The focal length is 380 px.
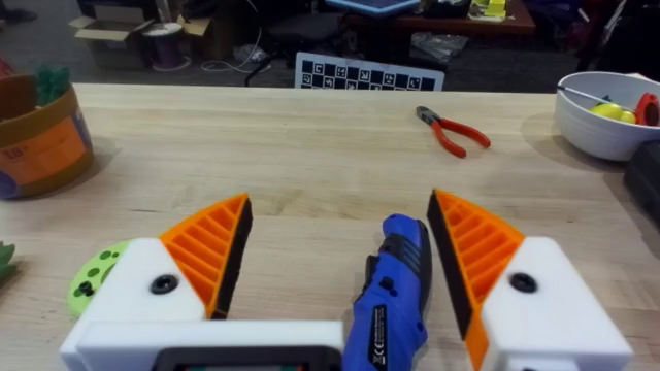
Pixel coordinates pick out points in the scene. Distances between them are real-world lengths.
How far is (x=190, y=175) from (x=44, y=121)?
0.514 ft

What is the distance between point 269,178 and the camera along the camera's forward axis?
0.459 metres

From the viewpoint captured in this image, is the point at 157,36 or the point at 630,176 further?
the point at 157,36

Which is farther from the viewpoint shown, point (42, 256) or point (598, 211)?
point (598, 211)

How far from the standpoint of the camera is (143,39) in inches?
121.72

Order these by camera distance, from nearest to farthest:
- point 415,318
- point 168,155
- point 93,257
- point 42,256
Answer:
point 415,318 → point 93,257 → point 42,256 → point 168,155

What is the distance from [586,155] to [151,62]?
3438 mm

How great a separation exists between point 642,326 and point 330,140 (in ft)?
1.244

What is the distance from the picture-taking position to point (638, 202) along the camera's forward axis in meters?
0.414

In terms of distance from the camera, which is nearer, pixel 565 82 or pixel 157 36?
pixel 565 82

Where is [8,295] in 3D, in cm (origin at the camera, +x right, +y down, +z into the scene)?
(-28.8, 10.2, 33.3)

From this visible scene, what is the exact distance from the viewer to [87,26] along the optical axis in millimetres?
3156

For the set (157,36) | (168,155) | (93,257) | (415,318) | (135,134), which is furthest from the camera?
(157,36)

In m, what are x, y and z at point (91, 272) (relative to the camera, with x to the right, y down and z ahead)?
(-0.213, 0.082, 0.330)

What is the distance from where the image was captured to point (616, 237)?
383 mm

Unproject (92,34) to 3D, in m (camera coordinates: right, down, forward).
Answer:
(-1.938, -1.163, 3.008)

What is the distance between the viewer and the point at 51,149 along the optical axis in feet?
1.374

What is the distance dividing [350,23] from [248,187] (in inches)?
45.89

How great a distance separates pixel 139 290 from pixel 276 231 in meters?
0.276

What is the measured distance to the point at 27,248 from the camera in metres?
0.374

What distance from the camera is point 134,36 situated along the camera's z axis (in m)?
3.029

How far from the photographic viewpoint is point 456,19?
4.352ft

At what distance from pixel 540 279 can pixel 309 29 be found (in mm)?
2480
